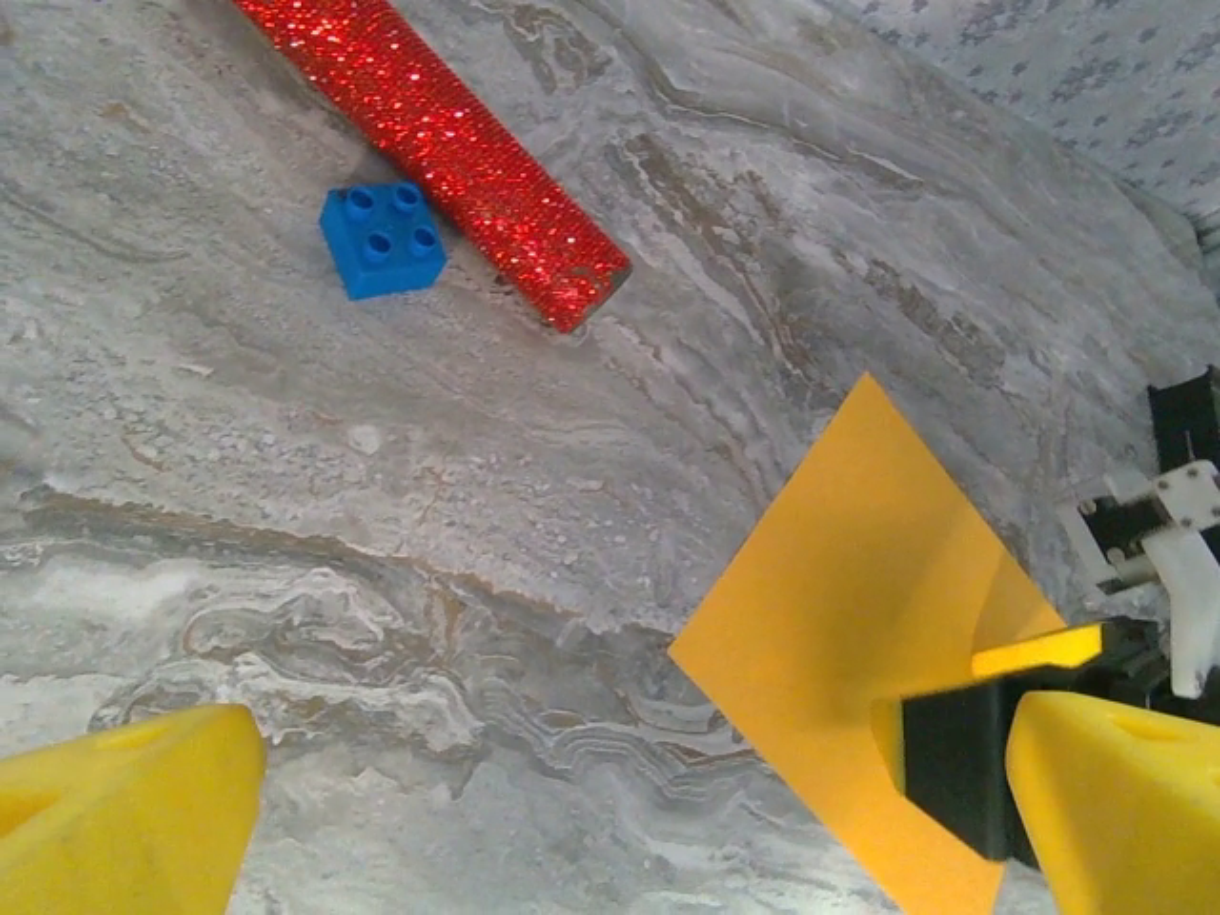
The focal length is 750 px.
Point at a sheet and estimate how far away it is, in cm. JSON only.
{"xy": [858, 572], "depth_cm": 34.7}
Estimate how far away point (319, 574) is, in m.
0.228
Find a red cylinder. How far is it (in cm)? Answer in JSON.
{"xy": [439, 134], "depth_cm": 25.6}
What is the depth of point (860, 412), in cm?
38.0
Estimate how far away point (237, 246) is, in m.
0.244
